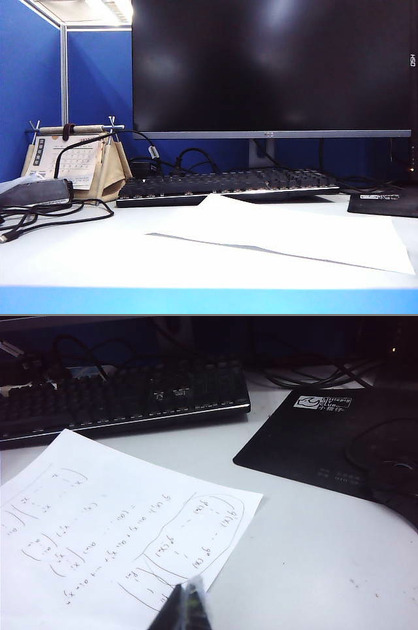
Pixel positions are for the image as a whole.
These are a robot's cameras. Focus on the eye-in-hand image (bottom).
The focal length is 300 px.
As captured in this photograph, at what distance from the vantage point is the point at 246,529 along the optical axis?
0.875 feet

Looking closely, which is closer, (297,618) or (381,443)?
(297,618)

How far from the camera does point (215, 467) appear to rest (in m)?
0.34

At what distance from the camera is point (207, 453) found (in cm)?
36.7

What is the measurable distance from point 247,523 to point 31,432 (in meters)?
0.34

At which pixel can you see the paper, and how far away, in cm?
(118, 532), 28.0 cm

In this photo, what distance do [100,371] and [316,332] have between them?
0.36 meters

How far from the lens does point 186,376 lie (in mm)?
442

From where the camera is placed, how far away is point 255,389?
49.4 centimetres

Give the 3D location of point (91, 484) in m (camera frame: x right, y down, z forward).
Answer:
(-0.139, 0.014, 0.342)

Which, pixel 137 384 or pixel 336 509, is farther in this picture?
pixel 137 384

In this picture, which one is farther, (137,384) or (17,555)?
(137,384)

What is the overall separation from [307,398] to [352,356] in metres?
0.15

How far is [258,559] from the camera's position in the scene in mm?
241

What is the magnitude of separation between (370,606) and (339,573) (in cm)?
2.9

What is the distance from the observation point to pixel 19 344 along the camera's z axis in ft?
1.69

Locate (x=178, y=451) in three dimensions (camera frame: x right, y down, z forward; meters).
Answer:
(-0.043, -0.027, 0.377)

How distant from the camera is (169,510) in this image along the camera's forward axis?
0.30 metres
